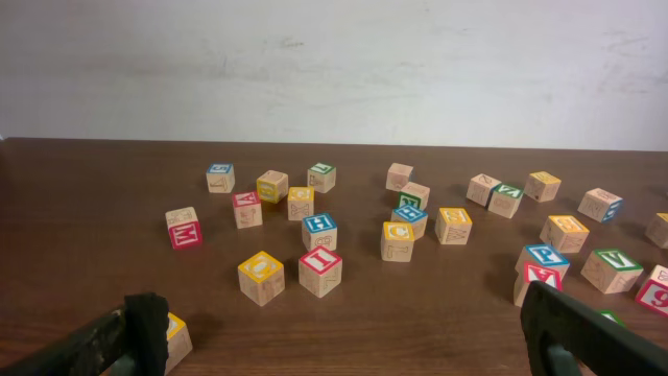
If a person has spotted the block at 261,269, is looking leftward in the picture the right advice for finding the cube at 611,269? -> No
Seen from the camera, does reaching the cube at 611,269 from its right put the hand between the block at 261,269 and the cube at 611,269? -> No
